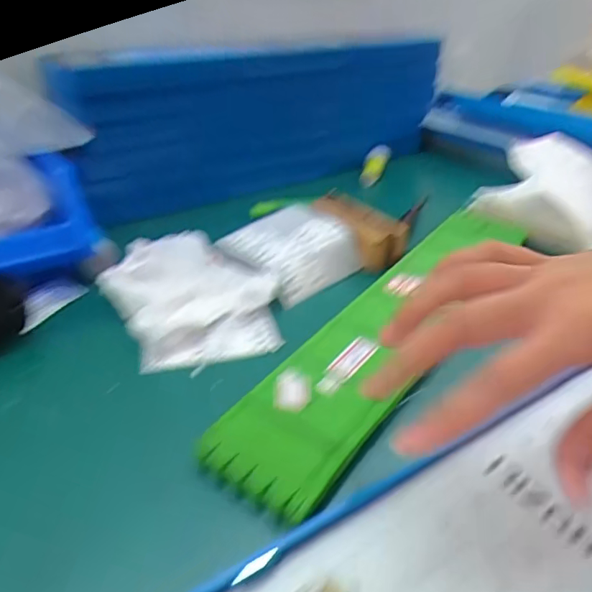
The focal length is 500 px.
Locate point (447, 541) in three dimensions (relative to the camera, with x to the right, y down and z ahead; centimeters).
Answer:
(6.5, 10.4, 21.4)

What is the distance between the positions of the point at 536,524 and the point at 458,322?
9.8 centimetres

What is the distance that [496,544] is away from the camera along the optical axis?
21.3 centimetres

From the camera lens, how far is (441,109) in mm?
703

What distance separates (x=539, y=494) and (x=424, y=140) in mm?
536

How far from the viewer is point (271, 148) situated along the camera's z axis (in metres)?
0.55

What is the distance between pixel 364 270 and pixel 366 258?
0.035ft

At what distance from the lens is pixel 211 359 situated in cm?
31.7

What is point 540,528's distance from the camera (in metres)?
0.22

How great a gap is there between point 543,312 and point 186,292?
24.3 cm

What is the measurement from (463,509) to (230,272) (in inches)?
8.94

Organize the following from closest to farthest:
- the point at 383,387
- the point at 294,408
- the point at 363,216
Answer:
the point at 383,387 → the point at 294,408 → the point at 363,216

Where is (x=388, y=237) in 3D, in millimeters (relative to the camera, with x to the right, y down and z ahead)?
(73, -47, 400)

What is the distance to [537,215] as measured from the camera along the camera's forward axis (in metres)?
0.47

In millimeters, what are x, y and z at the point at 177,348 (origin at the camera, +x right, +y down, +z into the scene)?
(-76, 33, 322)

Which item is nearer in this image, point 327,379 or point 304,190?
point 327,379

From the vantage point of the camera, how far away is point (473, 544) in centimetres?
21.3

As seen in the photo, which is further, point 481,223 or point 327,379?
point 481,223

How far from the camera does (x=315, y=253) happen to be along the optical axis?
0.40 meters

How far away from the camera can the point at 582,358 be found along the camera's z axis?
0.612ft

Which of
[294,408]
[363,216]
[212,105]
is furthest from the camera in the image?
[212,105]

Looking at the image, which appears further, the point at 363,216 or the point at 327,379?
the point at 363,216

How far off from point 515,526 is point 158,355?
0.21 metres
